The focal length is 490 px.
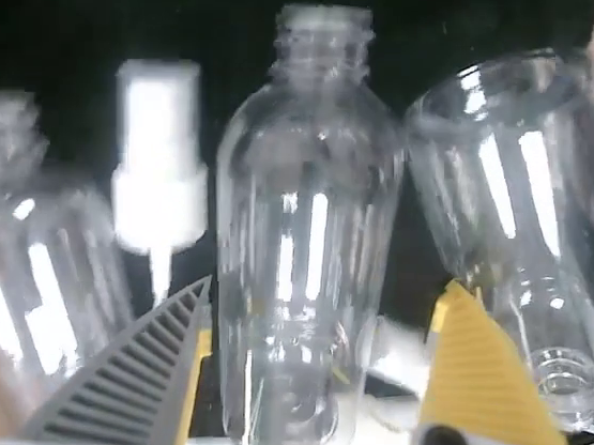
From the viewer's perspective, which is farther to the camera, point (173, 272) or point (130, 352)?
point (173, 272)

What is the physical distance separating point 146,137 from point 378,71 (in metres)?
0.063

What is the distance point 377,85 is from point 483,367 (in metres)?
0.075

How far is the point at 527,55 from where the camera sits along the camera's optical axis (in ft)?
0.414

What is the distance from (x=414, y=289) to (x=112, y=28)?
0.118 m

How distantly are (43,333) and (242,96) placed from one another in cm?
8.5

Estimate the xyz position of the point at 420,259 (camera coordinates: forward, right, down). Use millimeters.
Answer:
(156, 39, 12)

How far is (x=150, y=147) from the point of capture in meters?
0.123

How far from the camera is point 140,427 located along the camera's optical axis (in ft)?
0.273

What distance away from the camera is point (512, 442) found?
8.1 cm

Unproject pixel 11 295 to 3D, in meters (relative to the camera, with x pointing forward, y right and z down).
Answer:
(0.125, -0.075, 0.019)

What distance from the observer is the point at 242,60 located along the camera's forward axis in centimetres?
12.9

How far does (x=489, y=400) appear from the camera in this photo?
9.1 cm

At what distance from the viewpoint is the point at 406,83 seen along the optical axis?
0.435 ft

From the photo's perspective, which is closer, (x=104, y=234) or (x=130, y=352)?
(x=130, y=352)

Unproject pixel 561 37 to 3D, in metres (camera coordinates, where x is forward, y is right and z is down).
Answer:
(0.127, 0.067, -0.047)

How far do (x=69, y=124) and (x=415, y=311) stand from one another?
0.122 meters

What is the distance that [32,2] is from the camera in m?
0.122

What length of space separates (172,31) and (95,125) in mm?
35

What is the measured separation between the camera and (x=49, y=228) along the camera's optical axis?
122mm
